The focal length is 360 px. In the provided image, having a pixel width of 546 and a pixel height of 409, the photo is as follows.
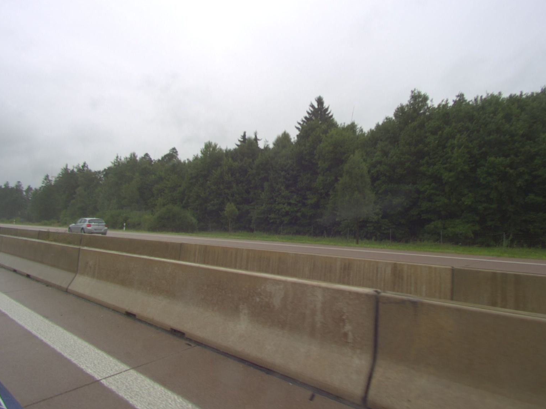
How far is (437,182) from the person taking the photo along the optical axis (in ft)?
151

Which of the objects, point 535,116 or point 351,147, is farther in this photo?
point 351,147

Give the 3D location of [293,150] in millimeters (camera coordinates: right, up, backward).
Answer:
(3160, 8270, -55908)

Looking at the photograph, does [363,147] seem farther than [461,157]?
Yes

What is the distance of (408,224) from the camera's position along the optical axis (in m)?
42.2

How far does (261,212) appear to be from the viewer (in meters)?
55.0

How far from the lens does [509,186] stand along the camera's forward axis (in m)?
35.1

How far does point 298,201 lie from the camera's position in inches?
2101

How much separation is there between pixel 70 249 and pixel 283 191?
4159cm

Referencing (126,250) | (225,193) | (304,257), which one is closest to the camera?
(126,250)

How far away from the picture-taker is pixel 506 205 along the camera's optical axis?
3541 cm

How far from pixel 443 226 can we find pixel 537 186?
9178mm

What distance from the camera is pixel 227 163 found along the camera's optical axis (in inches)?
2591

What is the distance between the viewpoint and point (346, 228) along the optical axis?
4635 cm

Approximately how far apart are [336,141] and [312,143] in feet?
24.4

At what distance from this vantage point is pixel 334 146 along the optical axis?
4909 cm

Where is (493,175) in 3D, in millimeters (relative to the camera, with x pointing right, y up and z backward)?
(22147, 2890, -35811)

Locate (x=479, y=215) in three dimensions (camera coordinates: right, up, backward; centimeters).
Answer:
(2173, -111, -3747)

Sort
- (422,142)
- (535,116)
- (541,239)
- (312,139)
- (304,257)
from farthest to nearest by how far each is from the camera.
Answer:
(312,139) > (422,142) > (535,116) > (541,239) > (304,257)

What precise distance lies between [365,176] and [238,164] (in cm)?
3541

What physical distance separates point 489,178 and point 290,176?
27562 mm

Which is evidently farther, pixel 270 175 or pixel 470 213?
pixel 270 175

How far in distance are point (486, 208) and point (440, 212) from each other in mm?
5420
